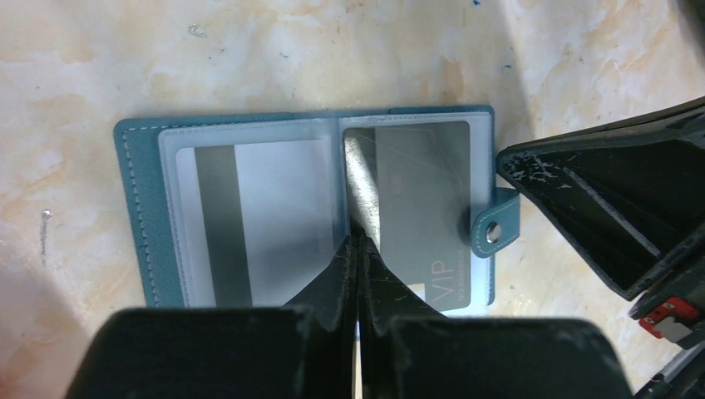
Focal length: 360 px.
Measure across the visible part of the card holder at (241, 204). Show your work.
Real size ≈ 16.5 cm
Edge pixels: (131, 223), (518, 209)
Size in pixels = sqrt((518 - 131)^2 + (223 - 209)^2) = 387 px
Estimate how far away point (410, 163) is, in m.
0.155
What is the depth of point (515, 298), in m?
0.207
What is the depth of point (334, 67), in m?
0.144
